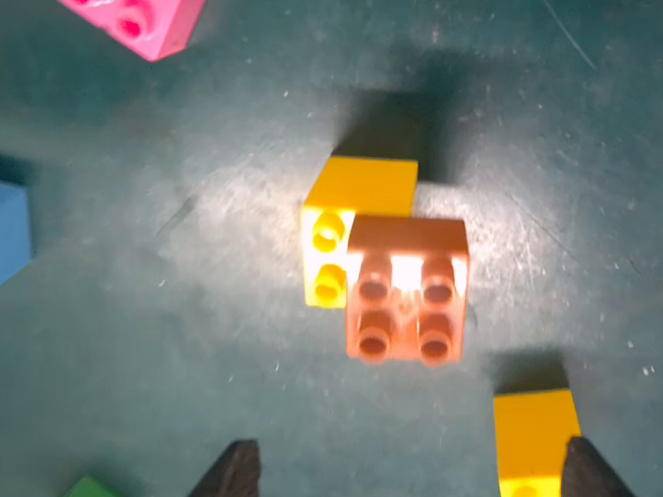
### Could a parallel gripper set to 5.1 centimetres close around the orange brick at pixel [406, 255]? Yes or no?
yes

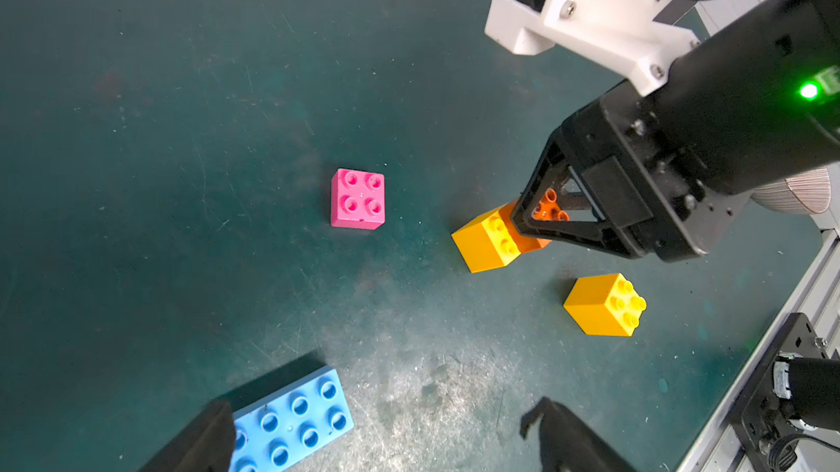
### Could a parallel gripper set to 1.6 centimetres close around the pink square studded plastic brick at pixel [357, 187]? Yes or no?
no

